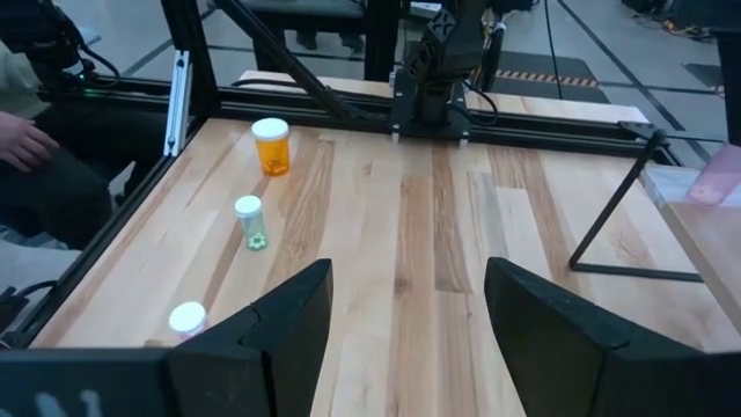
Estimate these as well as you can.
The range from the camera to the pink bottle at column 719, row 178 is 26.6 cm.
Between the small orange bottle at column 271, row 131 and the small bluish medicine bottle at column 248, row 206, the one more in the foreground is the small bluish medicine bottle.
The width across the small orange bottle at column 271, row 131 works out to 3.8 cm.
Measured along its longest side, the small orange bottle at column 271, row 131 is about 7.6 cm.
